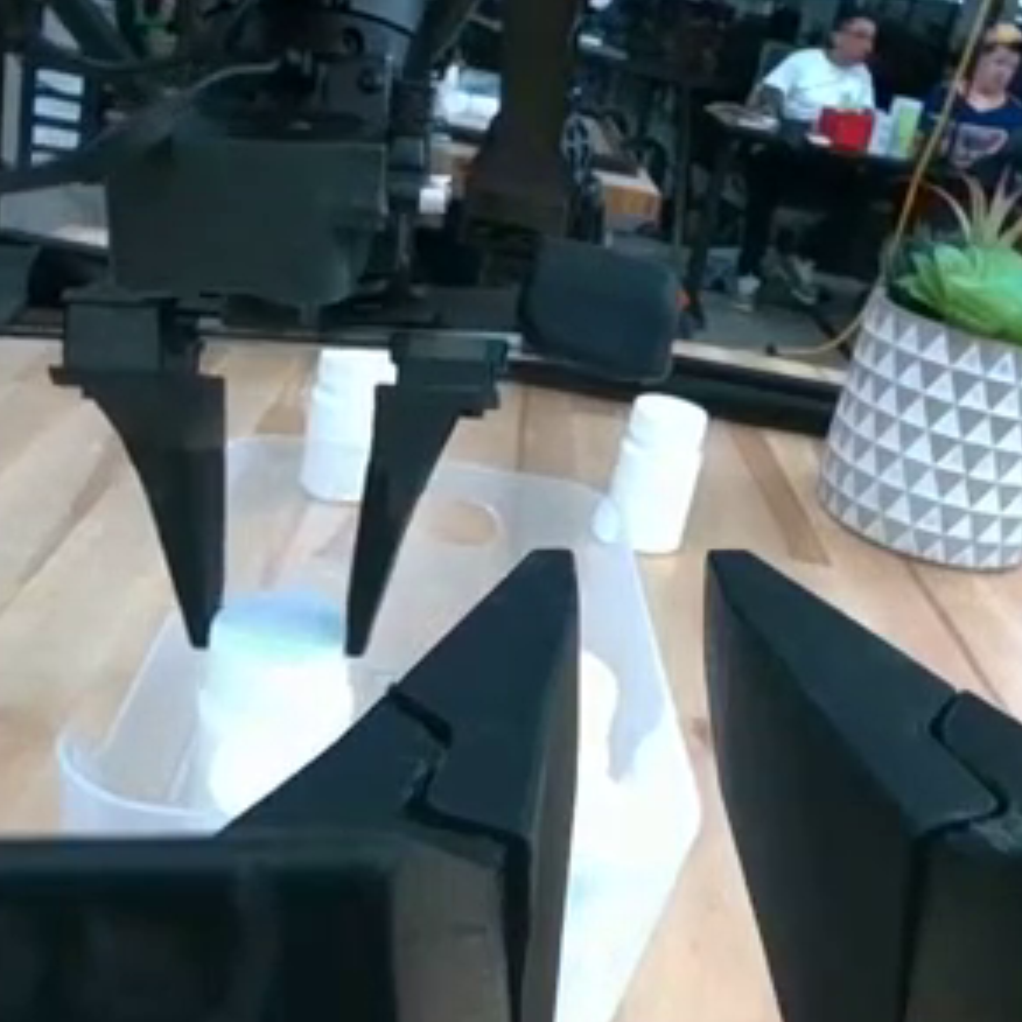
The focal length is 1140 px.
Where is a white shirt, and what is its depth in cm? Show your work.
Pixel: (817, 85)
Opposite edges: (783, 90), (865, 72)
Size in the image = sqrt((865 - 783)^2 + (90 - 72)^2) = 84 px
Real size: about 25.5 cm
Depth = focal length * real size / size in the image = 1140 * 25.5 / 84 = 346.1 cm
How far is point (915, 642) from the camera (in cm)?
52.5
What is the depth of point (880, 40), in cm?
382.8
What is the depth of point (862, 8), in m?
3.810
